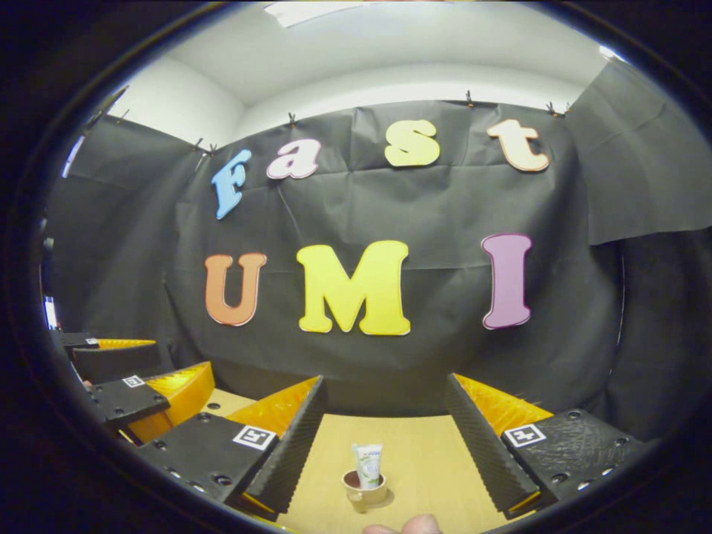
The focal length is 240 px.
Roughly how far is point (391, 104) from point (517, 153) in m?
0.52

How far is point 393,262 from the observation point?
2.142 ft

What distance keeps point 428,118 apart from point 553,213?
57.4 centimetres

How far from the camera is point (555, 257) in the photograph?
528 millimetres

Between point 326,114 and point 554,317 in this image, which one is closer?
point 554,317

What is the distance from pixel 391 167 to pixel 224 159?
2.541 feet

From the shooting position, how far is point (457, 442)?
0.42m

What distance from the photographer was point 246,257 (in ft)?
2.43

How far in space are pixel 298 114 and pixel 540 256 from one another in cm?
118.0

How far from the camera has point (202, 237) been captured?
2.677ft

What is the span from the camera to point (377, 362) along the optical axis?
2.120 feet

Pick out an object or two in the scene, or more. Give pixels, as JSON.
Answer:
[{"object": "thin round coaster", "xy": [380, 498]}, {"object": "wooden desktop", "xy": [423, 463]}]

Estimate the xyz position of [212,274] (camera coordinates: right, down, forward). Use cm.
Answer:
(-52.1, 2.8, 74.8)

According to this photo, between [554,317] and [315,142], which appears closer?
[554,317]

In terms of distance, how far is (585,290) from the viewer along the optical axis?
495 mm

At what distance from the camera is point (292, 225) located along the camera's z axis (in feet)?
2.42

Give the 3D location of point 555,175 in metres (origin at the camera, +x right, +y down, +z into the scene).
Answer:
(0.641, -0.357, 0.521)
